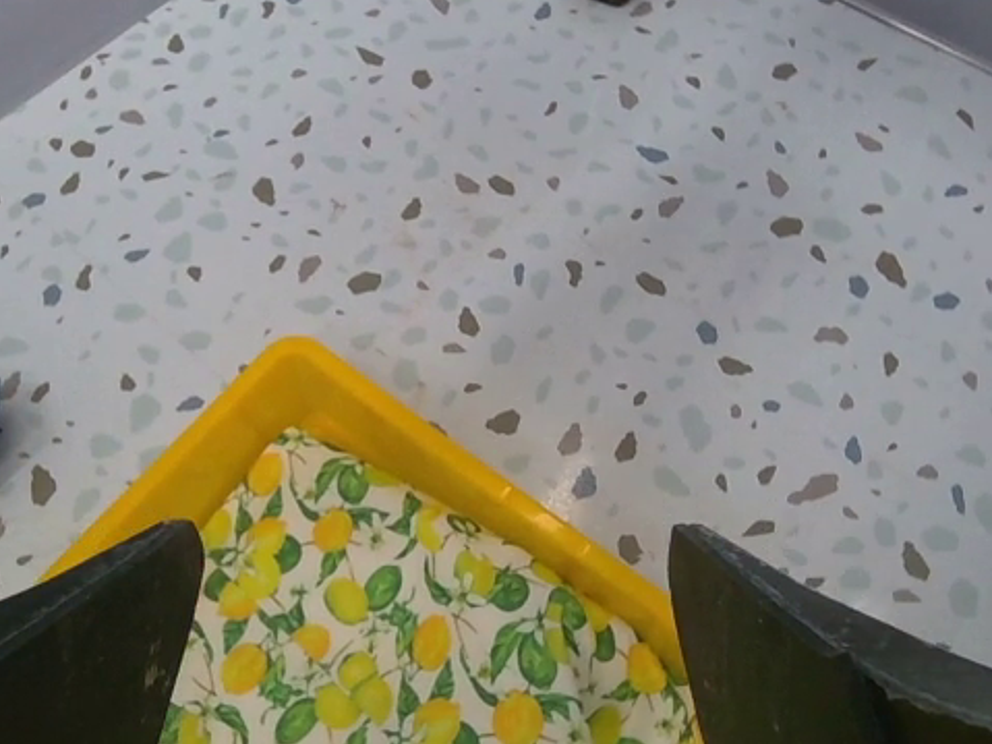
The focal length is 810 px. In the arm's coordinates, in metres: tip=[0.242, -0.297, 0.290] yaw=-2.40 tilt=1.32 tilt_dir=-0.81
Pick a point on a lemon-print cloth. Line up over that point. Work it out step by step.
Lemon-print cloth: pixel (406, 716)
Spot straight below the gripper: (481, 699)
Error right in the image ≈ -0.033 m
Error up in the image ≈ -0.005 m
Image right, in the arm's axes = (cos(yaw), sin(yaw)) = (cos(-2.40), sin(-2.40)) = (-0.737, -0.675)
Image up, in the arm's axes = (-sin(yaw), cos(yaw)) = (0.675, -0.737)
Move = error right × image right + error up × image up = -0.033 × (-0.737, -0.675) + (-0.005) × (0.675, -0.737) = (0.021, 0.026) m
Target = tip + move = (0.242, -0.297) + (0.021, 0.026) = (0.263, -0.271) m
Distance to move = √(0.021² + 0.026²) = 0.033 m
Lined up to begin with (within 0.02 m)? 0.033 ≥ 0.02, so no
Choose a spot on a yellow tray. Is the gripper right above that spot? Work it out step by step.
Yellow tray: pixel (295, 384)
Spot straight below the gripper: (481, 699)
Error right in the image ≈ -0.096 m
Error up in the image ≈ 0.157 m
Image right, in the arm's axes = (cos(yaw), sin(yaw)) = (cos(-2.40), sin(-2.40)) = (-0.737, -0.675)
Image up, in the arm's axes = (-sin(yaw), cos(yaw)) = (0.675, -0.737)
Move = error right × image right + error up × image up = -0.096 × (-0.737, -0.675) + 0.157 × (0.675, -0.737) = (0.177, -0.051) m
Target = tip + move = (0.242, -0.297) + (0.177, -0.051) = (0.419, -0.348) m
Distance to move = √(0.177² + (-0.051)²) = 0.184 m
Lined up (within 0.02 m)? 0.184 ≥ 0.02, so no
